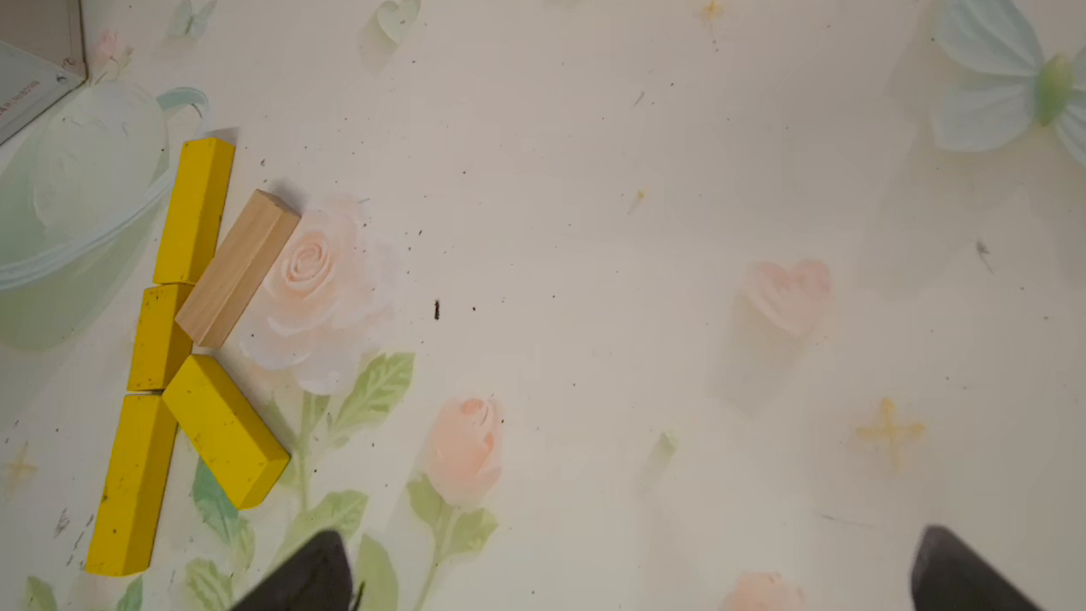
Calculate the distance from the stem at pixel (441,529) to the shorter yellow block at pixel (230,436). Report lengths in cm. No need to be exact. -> 14 centimetres
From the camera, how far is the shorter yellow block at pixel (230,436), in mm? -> 320 millimetres
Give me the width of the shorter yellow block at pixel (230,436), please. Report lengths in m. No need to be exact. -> 0.04 metres
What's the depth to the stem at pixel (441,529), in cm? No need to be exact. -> 29 centimetres
